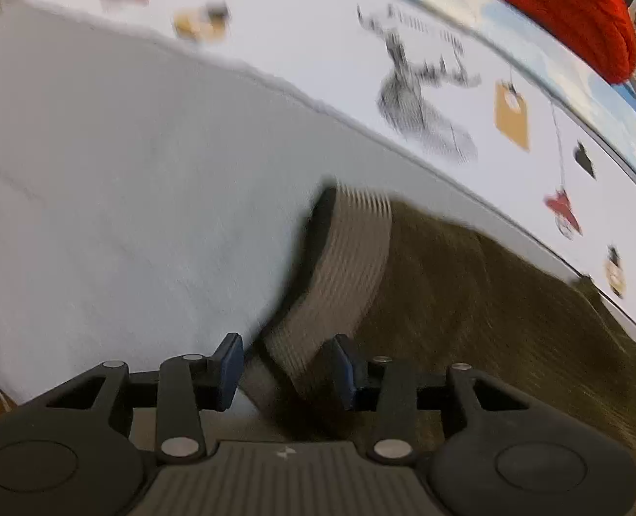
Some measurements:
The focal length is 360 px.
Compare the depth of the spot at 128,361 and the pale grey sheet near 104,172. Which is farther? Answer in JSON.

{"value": "pale grey sheet near 104,172"}

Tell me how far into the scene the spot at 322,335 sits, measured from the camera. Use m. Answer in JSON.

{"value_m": 0.198}

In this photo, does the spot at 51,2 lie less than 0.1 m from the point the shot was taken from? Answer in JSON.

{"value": false}

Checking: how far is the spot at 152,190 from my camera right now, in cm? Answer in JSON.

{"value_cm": 25.0}

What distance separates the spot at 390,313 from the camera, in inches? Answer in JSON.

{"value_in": 8.4}

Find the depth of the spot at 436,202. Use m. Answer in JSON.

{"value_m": 0.321}

